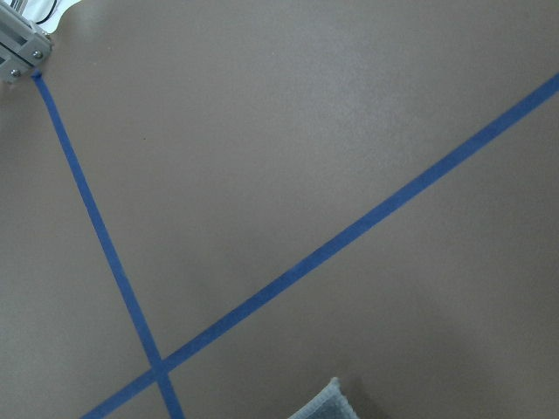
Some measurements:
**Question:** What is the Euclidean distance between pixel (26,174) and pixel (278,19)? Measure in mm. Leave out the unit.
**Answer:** 293

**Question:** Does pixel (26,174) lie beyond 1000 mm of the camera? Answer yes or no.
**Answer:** no

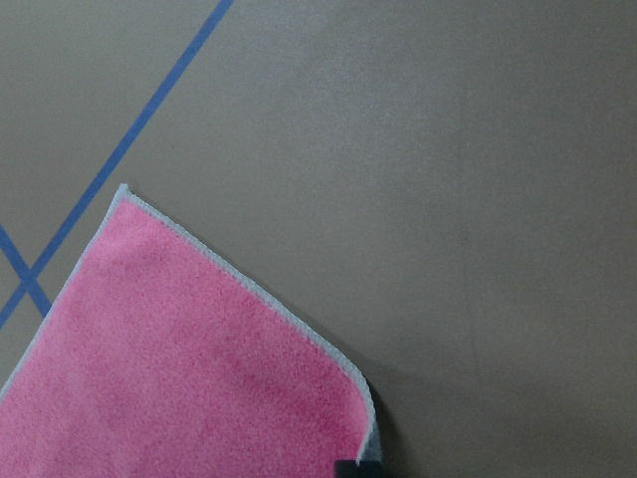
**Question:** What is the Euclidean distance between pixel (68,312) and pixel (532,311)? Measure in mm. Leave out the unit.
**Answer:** 258

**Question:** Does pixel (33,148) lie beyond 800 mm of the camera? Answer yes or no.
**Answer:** no

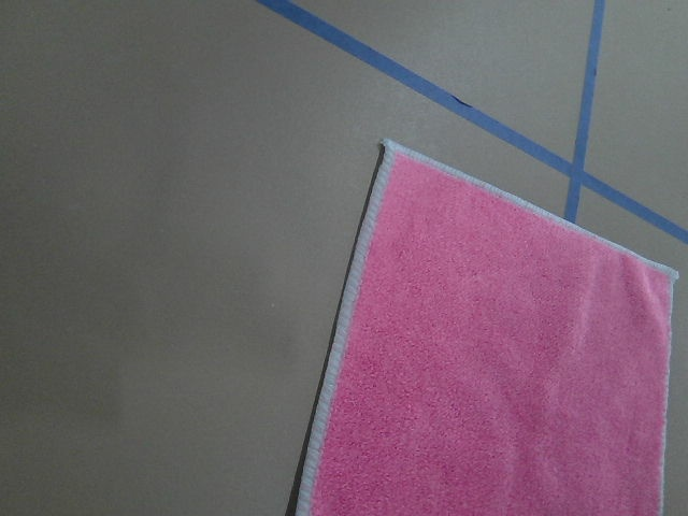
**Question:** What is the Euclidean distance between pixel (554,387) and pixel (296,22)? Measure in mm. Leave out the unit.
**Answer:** 249

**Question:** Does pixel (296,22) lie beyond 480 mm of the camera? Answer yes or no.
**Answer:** no

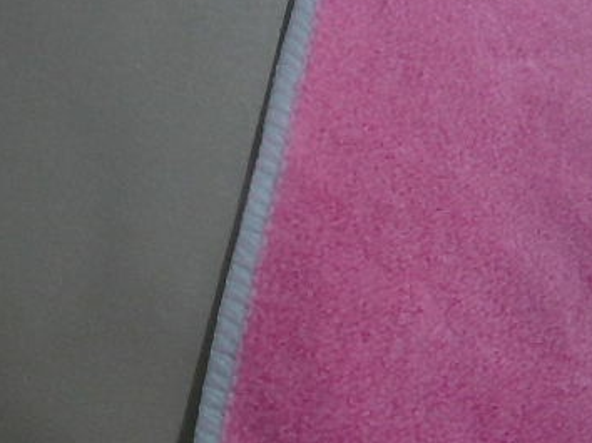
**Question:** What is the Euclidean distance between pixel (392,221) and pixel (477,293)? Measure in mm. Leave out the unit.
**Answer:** 32

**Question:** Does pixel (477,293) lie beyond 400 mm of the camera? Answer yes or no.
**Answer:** no

